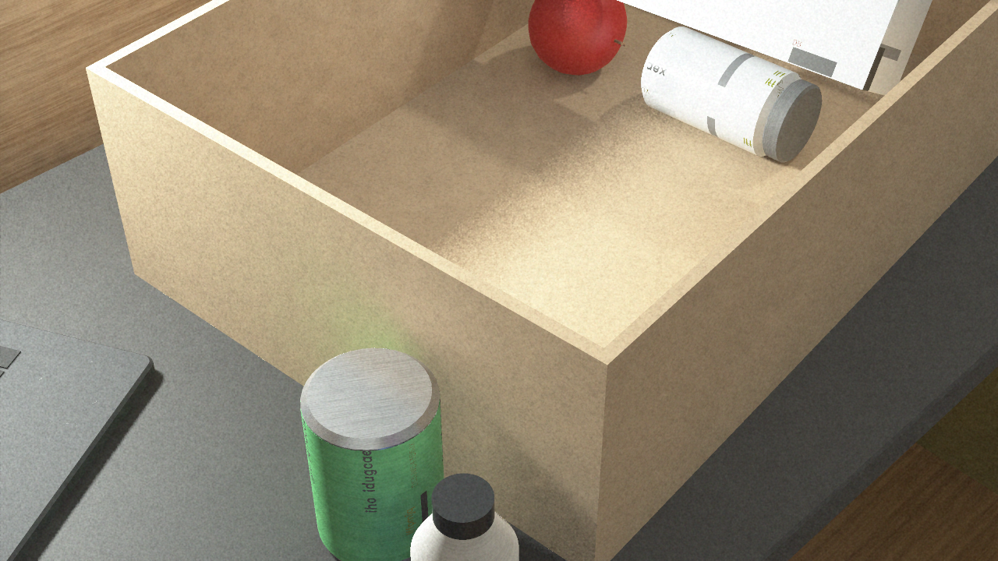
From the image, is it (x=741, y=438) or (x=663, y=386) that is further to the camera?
(x=741, y=438)

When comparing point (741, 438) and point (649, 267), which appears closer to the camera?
point (741, 438)

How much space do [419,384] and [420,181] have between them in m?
0.330

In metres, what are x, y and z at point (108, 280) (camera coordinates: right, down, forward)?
(-0.270, 0.000, 0.982)

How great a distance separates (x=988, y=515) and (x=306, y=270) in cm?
104.2

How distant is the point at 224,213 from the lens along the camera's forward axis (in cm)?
85.5

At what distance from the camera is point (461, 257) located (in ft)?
3.260

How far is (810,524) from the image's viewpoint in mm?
834

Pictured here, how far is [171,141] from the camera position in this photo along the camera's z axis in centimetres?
85.0

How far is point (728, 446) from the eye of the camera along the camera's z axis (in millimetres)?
867

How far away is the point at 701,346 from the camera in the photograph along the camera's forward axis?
76.8 centimetres

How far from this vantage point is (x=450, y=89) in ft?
3.764

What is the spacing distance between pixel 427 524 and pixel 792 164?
50.4 centimetres

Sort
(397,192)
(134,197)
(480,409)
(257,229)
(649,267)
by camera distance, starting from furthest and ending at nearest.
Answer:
(397,192) > (649,267) > (134,197) > (257,229) > (480,409)

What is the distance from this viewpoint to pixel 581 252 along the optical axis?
0.997 meters

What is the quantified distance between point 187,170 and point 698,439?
344mm

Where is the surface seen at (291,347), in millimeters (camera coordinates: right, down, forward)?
(-130, 42, 889)
